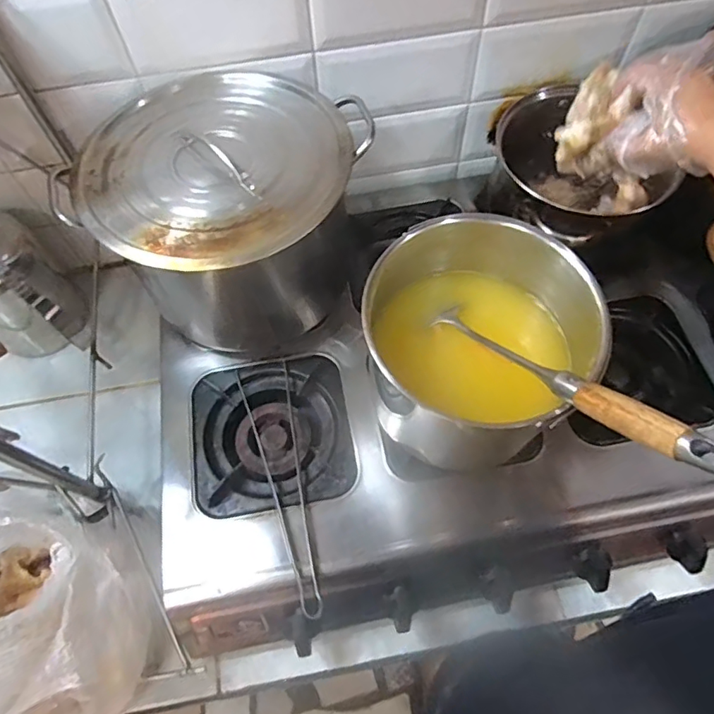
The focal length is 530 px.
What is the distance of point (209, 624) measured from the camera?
56.5cm

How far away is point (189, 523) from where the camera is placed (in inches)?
23.18

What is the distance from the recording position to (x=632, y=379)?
2.153 feet

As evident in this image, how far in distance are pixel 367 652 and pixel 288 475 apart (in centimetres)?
22.2

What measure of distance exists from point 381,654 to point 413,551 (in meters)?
0.134

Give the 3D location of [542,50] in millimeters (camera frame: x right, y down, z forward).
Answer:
(228, -377, 657)

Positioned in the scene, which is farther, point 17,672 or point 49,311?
point 49,311

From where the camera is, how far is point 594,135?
1.781 feet

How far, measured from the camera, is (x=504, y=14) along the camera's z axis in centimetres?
61.5

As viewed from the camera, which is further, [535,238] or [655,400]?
[655,400]

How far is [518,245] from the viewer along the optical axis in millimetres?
503

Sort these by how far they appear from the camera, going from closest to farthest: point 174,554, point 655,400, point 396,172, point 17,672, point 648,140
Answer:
point 17,672 < point 648,140 < point 174,554 < point 655,400 < point 396,172

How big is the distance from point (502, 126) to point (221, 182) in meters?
0.350

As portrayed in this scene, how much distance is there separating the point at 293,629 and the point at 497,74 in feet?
2.279

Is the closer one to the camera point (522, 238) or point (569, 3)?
point (522, 238)

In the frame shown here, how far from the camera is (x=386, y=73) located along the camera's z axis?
0.655 metres

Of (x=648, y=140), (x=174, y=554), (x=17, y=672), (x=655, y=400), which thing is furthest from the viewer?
(x=655, y=400)

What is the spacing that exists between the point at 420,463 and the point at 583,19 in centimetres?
55.3

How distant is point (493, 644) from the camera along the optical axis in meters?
0.587

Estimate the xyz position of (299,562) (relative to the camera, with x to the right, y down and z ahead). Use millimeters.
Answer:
(-59, 212, 551)

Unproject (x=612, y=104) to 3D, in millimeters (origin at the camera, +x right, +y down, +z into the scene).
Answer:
(252, -249, 528)

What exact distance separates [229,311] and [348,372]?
0.518 feet

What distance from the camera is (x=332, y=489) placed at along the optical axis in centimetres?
59.1
